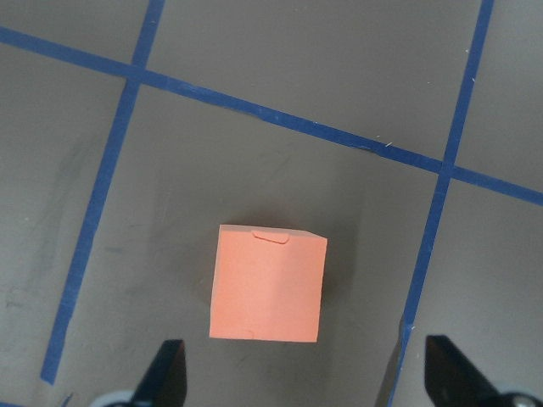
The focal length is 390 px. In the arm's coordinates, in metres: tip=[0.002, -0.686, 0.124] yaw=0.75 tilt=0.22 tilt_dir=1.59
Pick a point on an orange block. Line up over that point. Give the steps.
Orange block: pixel (268, 267)
Spot straight below the gripper: (278, 311)
Gap right in the image ≈ -0.004 m
Gap up in the image ≈ 0.025 m
Image right, in the arm's axes = (cos(yaw), sin(yaw)) = (cos(0.75), sin(0.75)) = (0.732, 0.682)
Image up, in the arm's axes = (-sin(yaw), cos(yaw)) = (-0.682, 0.732)
Move = gap right * image right + gap up * image up = -0.004 * (0.732, 0.682) + 0.025 * (-0.682, 0.732) = (-0.020, 0.016) m
New position = tip + move = (0.002, -0.686) + (-0.020, 0.016) = (-0.018, -0.670) m
Length of the move = sqrt((-0.020)^2 + 0.016^2) = 0.026 m
Lined up before the move (within 0.02 m)? 0.026 >= 0.02, so no
